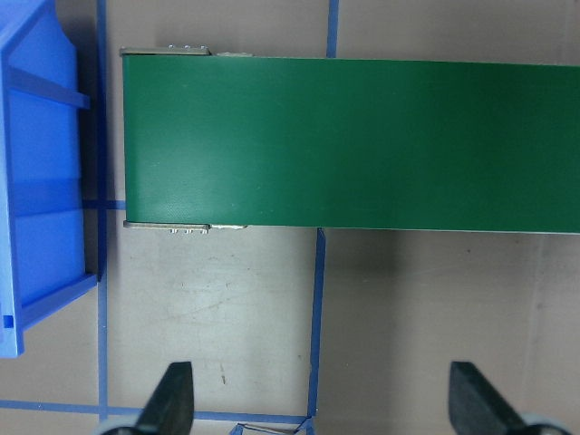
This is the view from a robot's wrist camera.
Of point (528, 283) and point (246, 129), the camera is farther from point (528, 283).
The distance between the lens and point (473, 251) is 46.0 centimetres.
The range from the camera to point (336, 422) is 48.4 centimetres.
